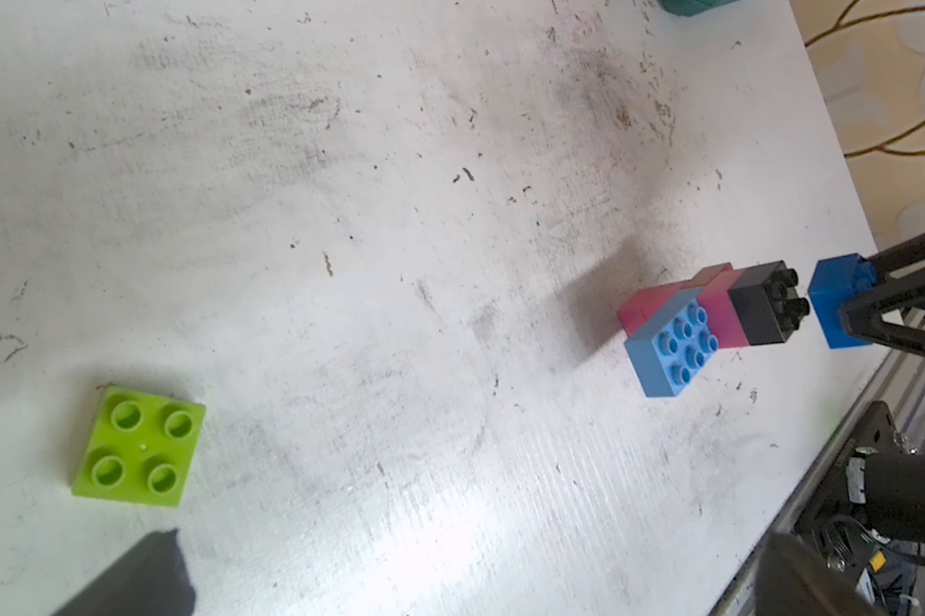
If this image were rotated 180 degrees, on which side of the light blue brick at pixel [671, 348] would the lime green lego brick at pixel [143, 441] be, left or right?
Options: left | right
right
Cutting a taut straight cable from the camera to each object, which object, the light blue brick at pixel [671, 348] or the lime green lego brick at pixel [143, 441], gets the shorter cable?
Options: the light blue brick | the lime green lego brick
the lime green lego brick
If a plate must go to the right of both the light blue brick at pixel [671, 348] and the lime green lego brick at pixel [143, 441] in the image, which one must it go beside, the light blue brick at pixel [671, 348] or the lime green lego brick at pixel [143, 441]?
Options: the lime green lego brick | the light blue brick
the light blue brick
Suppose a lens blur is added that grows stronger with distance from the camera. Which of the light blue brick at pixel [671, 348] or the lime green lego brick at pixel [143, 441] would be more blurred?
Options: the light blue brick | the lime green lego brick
the light blue brick
